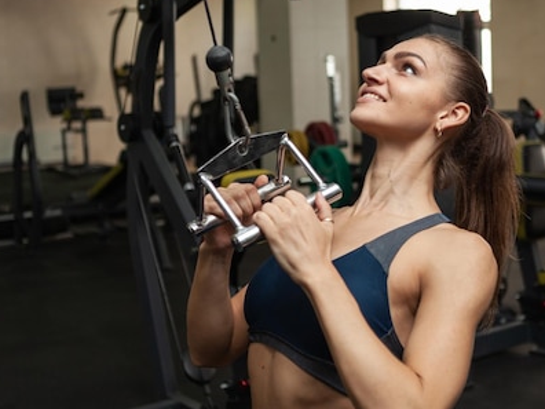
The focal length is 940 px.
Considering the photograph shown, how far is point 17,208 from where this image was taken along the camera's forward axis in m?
6.53

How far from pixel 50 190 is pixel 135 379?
21.5ft

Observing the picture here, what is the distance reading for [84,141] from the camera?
10925 mm

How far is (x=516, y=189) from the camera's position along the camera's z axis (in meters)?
1.32

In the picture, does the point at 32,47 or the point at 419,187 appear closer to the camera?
the point at 419,187

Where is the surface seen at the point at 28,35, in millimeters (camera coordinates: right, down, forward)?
(-3239, -2247, 12537)

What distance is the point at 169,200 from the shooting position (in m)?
2.81

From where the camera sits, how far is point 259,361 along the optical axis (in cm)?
120

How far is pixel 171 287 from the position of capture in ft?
17.0

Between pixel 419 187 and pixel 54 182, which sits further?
pixel 54 182

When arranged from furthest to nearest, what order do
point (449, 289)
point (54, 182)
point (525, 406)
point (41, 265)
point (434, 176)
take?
point (54, 182) > point (41, 265) > point (525, 406) > point (434, 176) > point (449, 289)

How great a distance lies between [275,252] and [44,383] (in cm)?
283

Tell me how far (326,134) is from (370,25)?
3192 millimetres

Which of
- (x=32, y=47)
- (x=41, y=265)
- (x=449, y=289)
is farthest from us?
(x=32, y=47)

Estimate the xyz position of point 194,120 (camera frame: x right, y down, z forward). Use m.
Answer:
(-0.70, -0.76, 8.51)

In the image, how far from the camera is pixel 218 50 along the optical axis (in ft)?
4.63

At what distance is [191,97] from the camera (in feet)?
42.2

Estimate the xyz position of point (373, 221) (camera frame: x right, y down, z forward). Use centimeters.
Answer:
(13, 2, 120)

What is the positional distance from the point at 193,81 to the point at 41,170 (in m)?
2.34

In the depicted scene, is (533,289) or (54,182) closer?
(533,289)

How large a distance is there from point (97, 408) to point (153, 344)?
1.15 ft

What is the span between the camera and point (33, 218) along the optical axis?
6492mm

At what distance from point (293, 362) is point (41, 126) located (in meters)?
12.1
